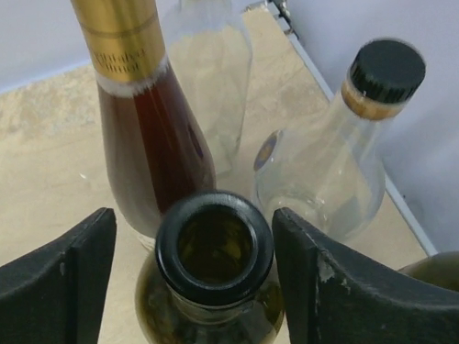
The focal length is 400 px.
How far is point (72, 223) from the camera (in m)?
0.404
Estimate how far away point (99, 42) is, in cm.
13.6
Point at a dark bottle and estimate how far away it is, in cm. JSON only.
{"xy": [208, 301], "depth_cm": 9.5}
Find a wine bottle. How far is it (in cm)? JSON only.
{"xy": [157, 152], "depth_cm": 20.4}
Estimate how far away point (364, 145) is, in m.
0.207
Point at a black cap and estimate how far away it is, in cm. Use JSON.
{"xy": [386, 72], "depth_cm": 16.0}
